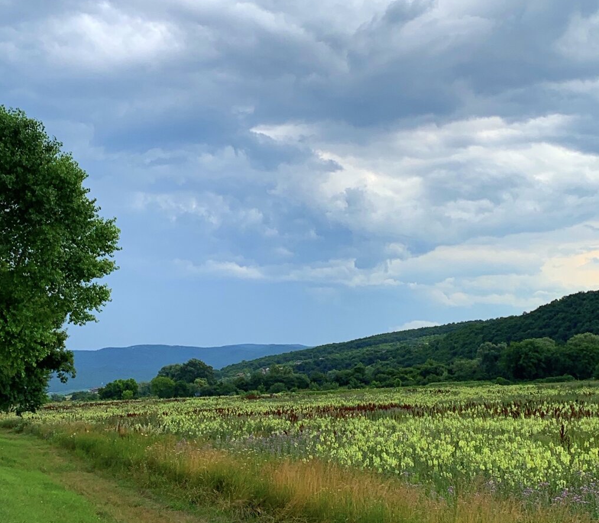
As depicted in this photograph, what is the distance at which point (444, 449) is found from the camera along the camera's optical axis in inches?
545

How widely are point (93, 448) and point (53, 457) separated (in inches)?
90.3

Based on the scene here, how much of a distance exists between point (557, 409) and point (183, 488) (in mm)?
18854

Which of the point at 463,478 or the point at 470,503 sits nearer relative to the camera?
the point at 470,503

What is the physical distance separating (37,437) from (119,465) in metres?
16.8

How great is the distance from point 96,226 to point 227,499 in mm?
18348

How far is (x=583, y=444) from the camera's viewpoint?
588 inches

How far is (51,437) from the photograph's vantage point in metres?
29.7

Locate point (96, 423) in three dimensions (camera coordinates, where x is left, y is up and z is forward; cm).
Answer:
(1208, -968, 3227)

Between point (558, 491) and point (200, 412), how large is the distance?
31.5 metres

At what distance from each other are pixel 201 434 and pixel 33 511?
41.5ft

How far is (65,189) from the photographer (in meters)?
24.2

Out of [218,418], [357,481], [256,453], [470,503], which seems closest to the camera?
[470,503]

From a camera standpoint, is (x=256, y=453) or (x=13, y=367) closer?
(x=256, y=453)

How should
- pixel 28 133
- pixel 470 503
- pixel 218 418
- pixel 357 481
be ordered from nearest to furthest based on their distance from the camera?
pixel 470 503
pixel 357 481
pixel 28 133
pixel 218 418

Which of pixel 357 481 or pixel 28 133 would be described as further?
pixel 28 133

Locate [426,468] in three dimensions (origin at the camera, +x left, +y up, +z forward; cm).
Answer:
(-300, -490, 1271)

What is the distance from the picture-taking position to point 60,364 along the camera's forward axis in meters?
38.4

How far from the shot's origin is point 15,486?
13.2 meters

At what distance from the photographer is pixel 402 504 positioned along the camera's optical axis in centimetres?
905

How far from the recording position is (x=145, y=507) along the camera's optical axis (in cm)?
1296

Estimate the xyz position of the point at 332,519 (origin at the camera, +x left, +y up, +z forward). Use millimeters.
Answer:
(-592, -4670, 9747)

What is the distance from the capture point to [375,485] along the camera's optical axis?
33.7ft
